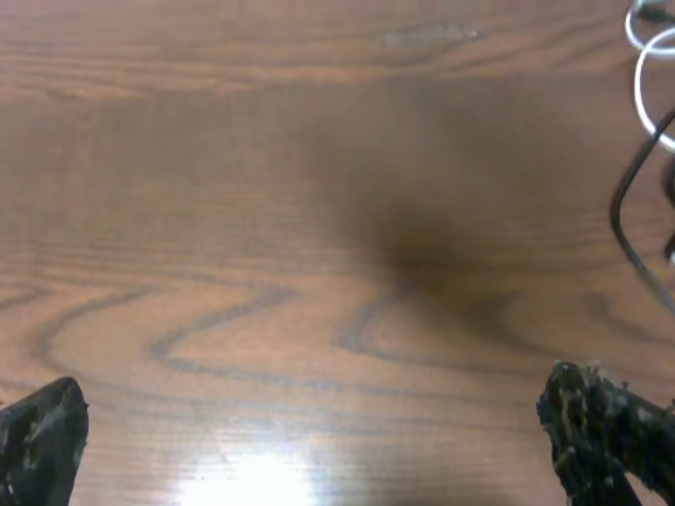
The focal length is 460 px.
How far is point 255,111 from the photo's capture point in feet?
1.252

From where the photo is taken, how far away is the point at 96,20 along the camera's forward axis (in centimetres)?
41.9

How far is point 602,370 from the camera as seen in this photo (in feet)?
1.024

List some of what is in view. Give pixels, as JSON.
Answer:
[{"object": "black cords", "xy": [671, 184]}]

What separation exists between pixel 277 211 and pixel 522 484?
0.812ft

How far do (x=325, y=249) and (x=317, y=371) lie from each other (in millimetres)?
89

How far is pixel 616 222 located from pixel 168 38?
1.322 ft

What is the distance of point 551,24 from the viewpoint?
0.395 metres

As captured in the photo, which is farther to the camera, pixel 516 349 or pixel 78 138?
pixel 78 138

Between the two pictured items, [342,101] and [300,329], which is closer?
[300,329]

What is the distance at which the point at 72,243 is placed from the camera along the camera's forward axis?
352 mm

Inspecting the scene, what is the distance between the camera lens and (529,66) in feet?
1.258

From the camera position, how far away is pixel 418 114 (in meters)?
0.374

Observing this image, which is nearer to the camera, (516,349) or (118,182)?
(516,349)

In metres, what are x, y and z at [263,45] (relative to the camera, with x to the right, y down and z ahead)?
(-0.066, -0.185, 0.401)

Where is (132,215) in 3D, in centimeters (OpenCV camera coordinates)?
(-16.6, -3.0, 35.8)

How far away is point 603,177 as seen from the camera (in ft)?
1.156

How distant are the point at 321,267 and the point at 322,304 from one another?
0.027 metres
